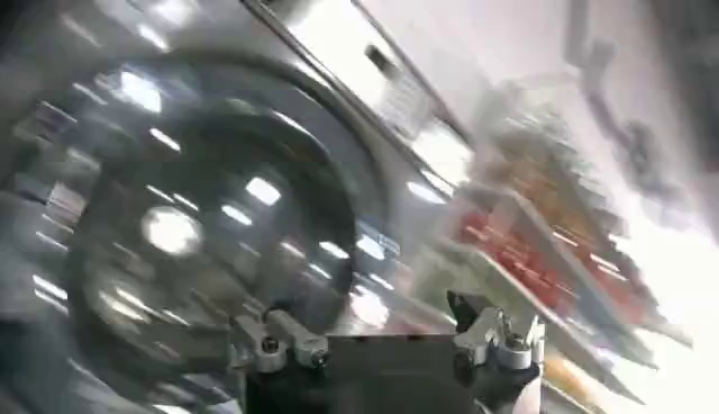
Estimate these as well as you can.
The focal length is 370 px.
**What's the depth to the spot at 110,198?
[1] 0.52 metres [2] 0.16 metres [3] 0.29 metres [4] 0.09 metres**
[1] 0.52 metres

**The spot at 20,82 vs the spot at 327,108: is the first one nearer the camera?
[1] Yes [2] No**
[1] Yes

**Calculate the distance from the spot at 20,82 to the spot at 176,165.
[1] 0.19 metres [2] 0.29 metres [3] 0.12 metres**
[1] 0.19 metres

